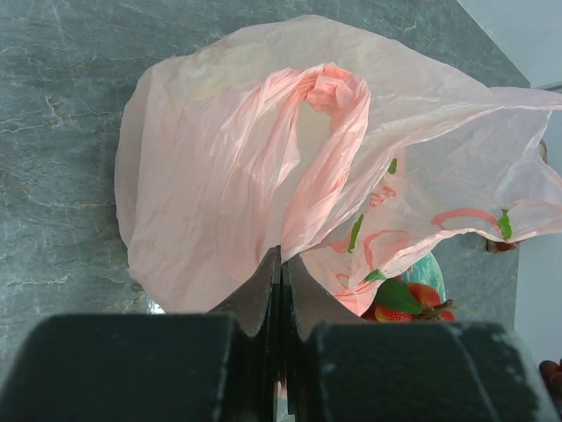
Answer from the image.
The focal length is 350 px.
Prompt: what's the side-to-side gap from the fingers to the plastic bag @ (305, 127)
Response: Best guess: 0.4 in right.

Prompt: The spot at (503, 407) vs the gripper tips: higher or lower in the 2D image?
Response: The spot at (503, 407) is lower in the 2D image.

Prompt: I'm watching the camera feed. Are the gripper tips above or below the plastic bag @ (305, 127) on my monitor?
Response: In the image, the gripper tips are below the plastic bag @ (305, 127).

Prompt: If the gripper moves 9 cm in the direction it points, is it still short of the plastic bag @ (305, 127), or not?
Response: no

